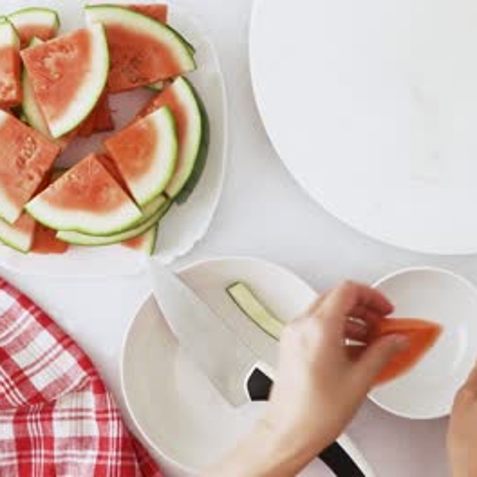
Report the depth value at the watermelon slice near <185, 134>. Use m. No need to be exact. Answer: That's 1.32 metres.
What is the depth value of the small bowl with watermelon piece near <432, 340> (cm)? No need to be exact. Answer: Roughly 136 centimetres from the viewpoint.
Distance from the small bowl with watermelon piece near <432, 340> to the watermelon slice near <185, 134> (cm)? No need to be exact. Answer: That's roughly 30 centimetres.
